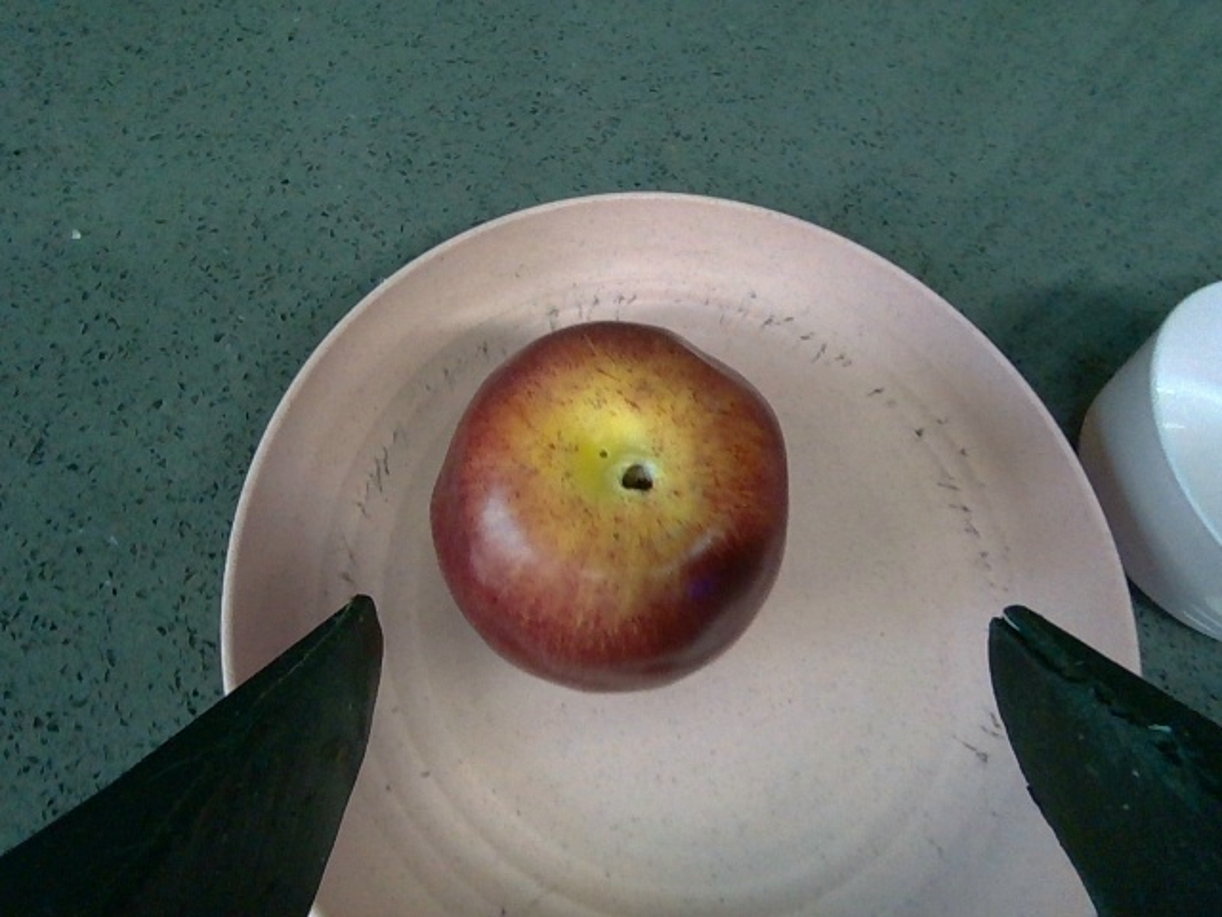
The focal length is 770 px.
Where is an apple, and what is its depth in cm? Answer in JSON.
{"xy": [613, 501], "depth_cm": 13.5}
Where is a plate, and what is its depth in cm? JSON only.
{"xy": [900, 575], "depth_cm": 21.3}
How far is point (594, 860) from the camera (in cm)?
17.3
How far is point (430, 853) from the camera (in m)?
0.165
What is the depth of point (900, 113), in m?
0.301
